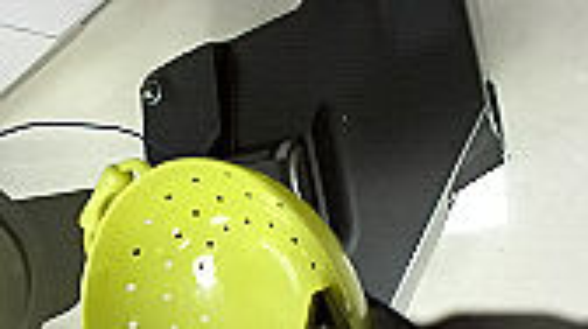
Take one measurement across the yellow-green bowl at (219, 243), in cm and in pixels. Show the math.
Actual size ~ 11.8 cm
Endpoints: (85, 243), (337, 243)
Apparent size = 337 - 85 = 252 px
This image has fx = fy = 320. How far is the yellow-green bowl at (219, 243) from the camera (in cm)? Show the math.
Distance = focal length * actual size / apparent size = 320 * 11.8 / 252 = 15.0 cm
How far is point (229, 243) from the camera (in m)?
0.158
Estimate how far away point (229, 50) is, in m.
0.650
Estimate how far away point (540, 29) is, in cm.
58.9
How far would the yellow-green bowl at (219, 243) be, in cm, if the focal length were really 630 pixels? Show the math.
Distance = focal length * actual size / apparent size = 630 * 11.8 / 252 = 29.5 cm
